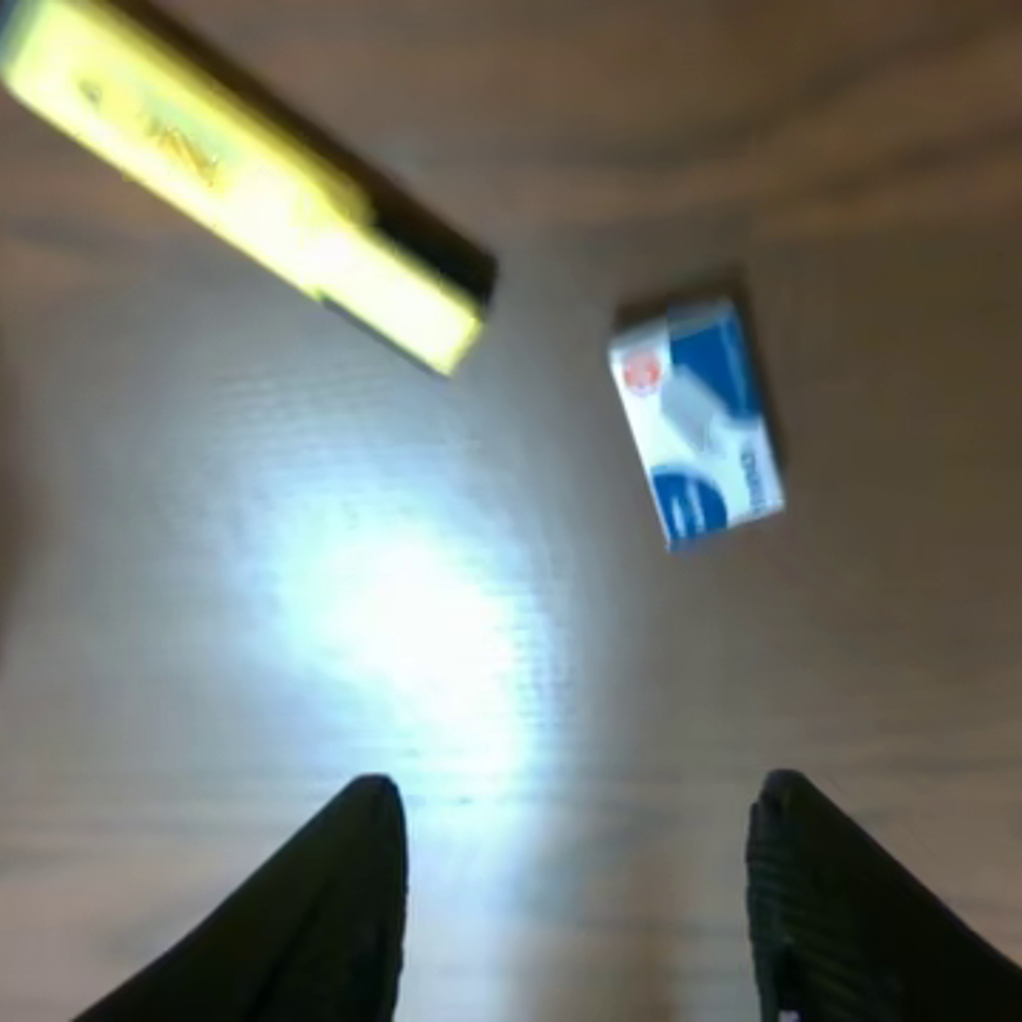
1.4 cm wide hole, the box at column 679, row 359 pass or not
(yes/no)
no
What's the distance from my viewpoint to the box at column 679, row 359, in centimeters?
21.2 cm
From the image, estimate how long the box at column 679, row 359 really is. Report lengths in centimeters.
5.4 cm
